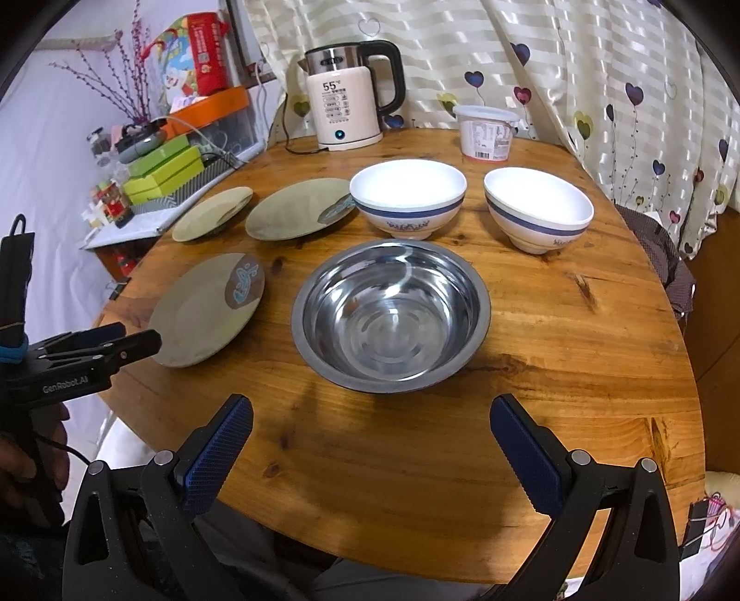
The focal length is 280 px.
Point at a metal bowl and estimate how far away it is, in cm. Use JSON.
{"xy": [391, 315], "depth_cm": 21.6}
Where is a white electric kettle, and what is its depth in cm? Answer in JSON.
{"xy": [342, 95], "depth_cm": 42.1}
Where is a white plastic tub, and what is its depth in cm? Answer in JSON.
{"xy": [486, 128], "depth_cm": 35.0}
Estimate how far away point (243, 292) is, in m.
0.25
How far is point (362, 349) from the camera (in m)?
0.20
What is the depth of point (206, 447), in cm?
6.9
